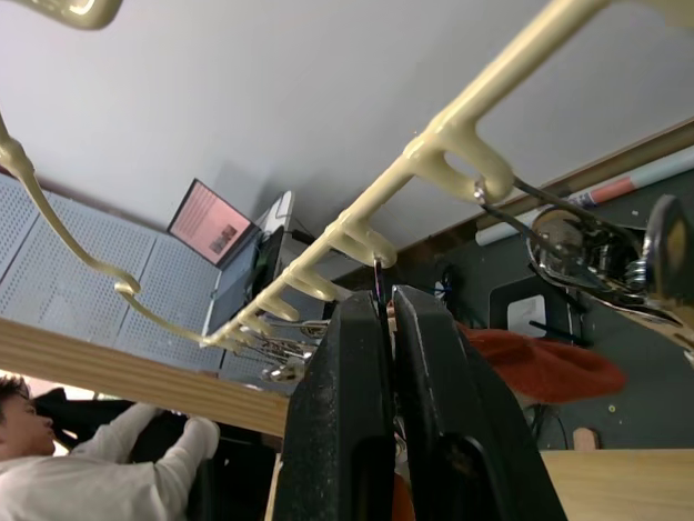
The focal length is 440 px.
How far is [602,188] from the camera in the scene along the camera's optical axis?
112.6cm

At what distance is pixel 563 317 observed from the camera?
3.545ft

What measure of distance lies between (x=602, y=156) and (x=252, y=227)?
957mm

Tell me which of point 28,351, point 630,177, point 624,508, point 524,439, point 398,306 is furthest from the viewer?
point 630,177

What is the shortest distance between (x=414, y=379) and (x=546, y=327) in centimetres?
112.5

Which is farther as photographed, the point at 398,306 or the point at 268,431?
the point at 268,431

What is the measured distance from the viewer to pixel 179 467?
1.023 m

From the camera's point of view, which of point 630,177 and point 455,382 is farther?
point 630,177

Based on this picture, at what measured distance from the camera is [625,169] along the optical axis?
1.088 meters

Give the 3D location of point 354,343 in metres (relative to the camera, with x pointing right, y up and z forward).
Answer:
(0.001, -0.014, 0.073)

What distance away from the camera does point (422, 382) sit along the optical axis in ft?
0.219

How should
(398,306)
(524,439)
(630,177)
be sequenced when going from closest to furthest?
1. (524,439)
2. (398,306)
3. (630,177)

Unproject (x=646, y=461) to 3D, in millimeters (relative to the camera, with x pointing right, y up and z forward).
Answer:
(191, -128, 276)

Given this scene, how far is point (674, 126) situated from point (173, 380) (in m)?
1.133

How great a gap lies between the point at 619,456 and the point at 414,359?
296 mm

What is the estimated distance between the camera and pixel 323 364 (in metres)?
0.073

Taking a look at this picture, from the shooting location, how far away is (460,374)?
67mm

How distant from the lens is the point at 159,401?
0.479 metres

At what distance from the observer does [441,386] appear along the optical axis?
0.065 m

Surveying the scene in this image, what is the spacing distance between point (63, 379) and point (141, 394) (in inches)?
3.02

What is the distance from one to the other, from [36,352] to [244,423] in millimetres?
235

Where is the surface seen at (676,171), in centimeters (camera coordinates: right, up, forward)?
(77.9, 21.0, 101.1)

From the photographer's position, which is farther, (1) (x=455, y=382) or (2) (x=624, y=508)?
(2) (x=624, y=508)
